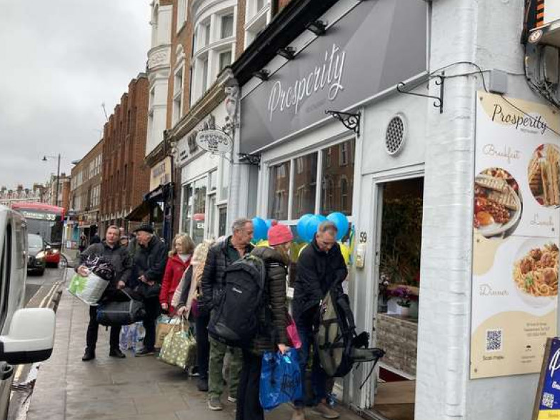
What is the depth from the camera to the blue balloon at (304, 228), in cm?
652.0
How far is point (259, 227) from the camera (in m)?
7.551
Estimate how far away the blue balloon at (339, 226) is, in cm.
596.9
